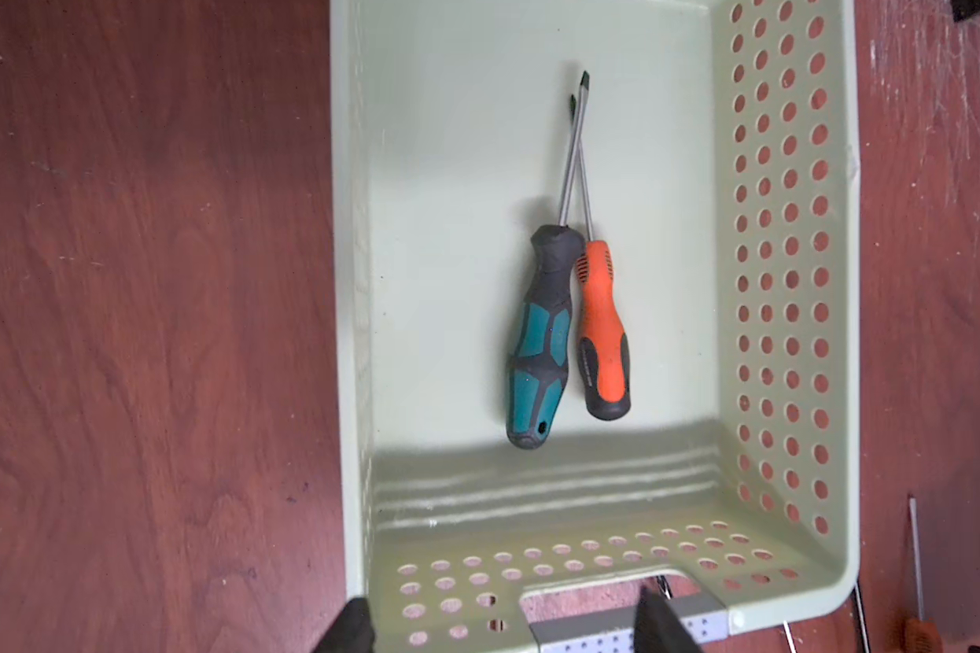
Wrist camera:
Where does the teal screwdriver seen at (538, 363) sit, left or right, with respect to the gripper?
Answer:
right
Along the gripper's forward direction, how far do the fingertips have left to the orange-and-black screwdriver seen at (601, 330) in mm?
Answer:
164 mm
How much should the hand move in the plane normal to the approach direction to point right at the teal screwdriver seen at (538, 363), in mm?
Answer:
13 mm to the right and 44 mm down
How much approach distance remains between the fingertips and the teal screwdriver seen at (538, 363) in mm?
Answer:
144 mm
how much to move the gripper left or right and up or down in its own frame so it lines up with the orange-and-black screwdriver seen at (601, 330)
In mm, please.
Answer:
44 mm to the right and 39 mm down
